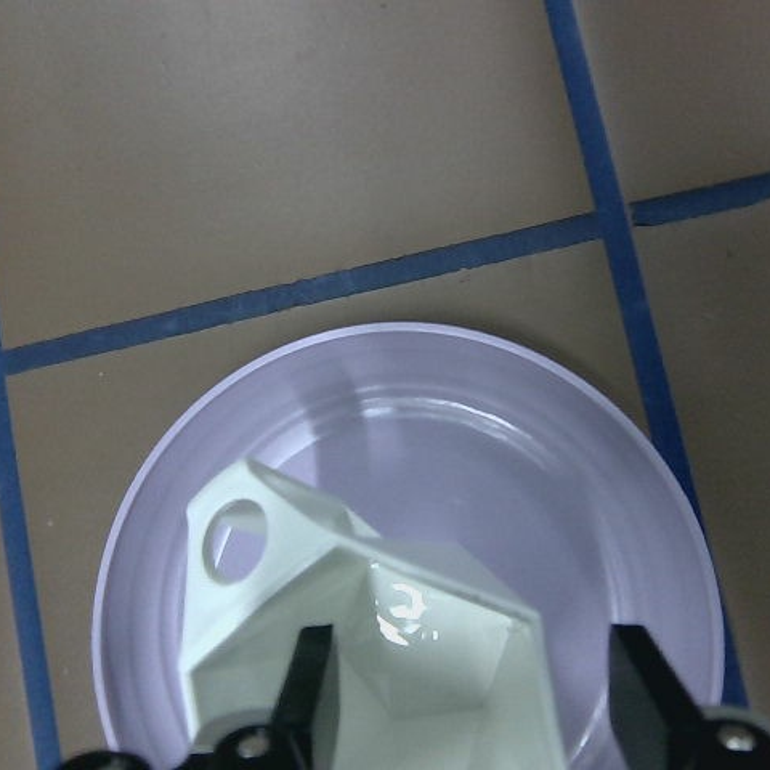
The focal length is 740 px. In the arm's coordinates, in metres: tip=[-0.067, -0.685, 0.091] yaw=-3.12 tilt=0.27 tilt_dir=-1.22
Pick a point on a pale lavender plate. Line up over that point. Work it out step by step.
Pale lavender plate: pixel (453, 433)
Where the gripper would land: (482, 643)
Offset right in the image: about -0.010 m
Offset up in the image: about 0.054 m
Image right, in the arm's axes = (cos(yaw), sin(yaw)) = (cos(-3.12), sin(-3.12)) = (-1.000, -0.022)
Image up, in the arm's axes = (-sin(yaw), cos(yaw)) = (0.022, -1.000)
Move = offset right * image right + offset up * image up = -0.010 * (-1.000, -0.022) + 0.054 * (0.022, -1.000) = (0.011, -0.054) m
New position = tip + move = (-0.067, -0.685) + (0.011, -0.054) = (-0.056, -0.739) m
Distance to move = sqrt(0.011^2 + (-0.054)^2) = 0.055 m
Lined up before the move (within 0.02 m)? 0.055 >= 0.02, so no
